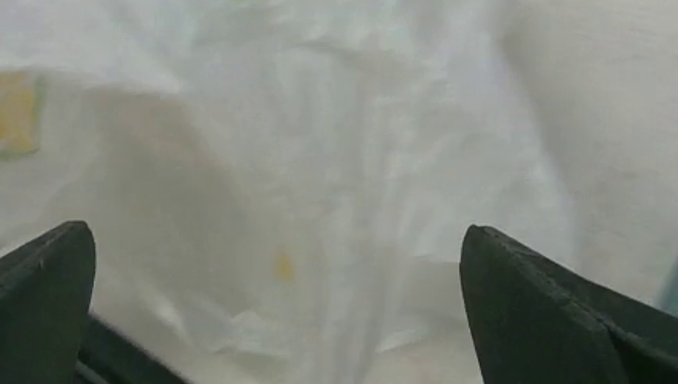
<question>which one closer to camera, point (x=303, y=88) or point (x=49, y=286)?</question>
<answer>Point (x=49, y=286).</answer>
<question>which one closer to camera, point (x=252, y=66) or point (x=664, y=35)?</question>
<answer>Point (x=252, y=66).</answer>
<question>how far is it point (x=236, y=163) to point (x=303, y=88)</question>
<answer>About 34 mm.</answer>
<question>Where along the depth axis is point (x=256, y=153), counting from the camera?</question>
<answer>About 213 mm.</answer>
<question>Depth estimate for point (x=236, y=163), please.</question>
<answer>About 212 mm.</answer>
